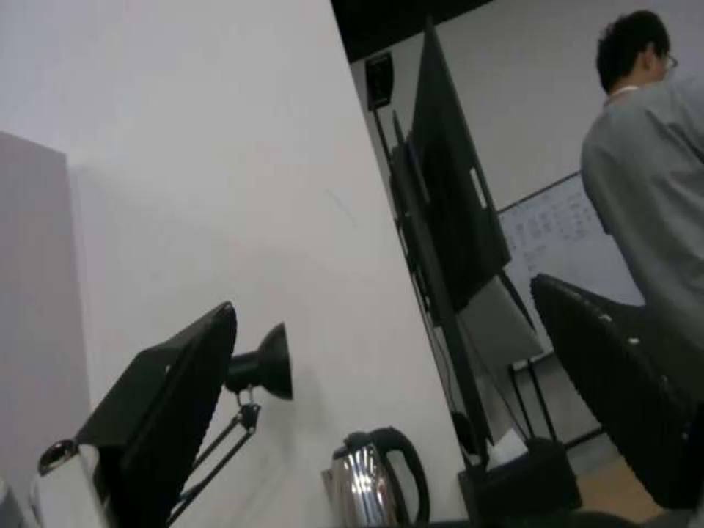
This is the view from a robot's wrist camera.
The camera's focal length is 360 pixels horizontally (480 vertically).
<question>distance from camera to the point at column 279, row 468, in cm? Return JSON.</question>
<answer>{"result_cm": 84.0}</answer>
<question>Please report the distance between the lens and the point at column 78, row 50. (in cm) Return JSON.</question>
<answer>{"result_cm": 111.8}</answer>
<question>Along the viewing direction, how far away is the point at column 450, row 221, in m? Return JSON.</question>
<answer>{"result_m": 1.016}</answer>
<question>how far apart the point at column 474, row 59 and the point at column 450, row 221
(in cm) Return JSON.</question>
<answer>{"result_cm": 285.0}</answer>
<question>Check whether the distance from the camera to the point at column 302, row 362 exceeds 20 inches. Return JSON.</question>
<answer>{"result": true}</answer>
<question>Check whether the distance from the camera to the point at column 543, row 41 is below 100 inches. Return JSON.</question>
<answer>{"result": false}</answer>
